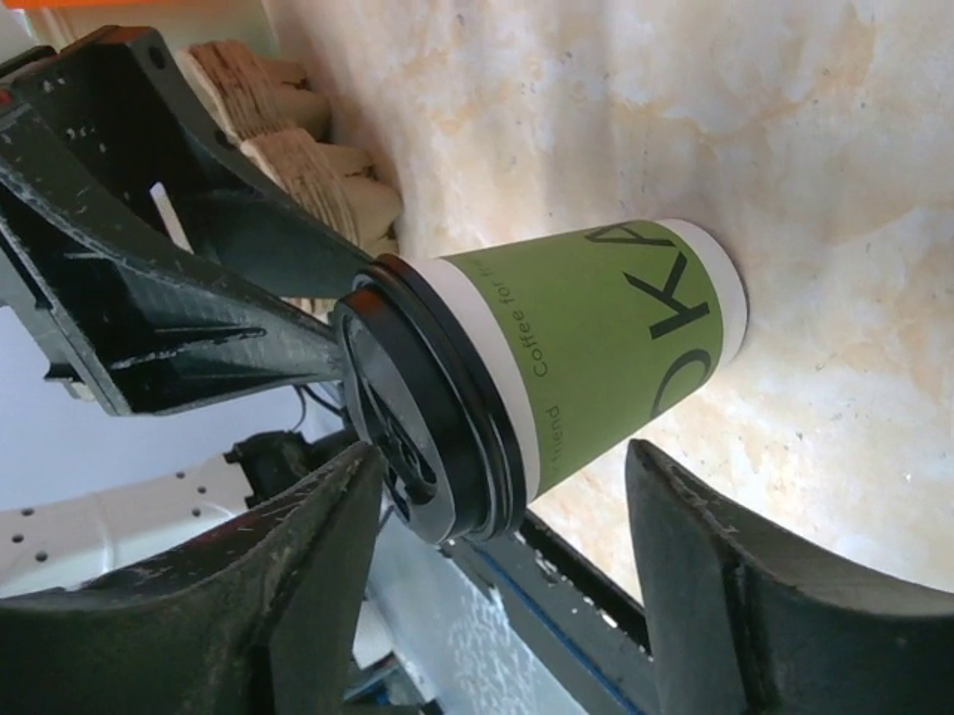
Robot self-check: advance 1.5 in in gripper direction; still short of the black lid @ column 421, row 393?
no
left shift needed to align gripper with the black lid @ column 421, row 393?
yes
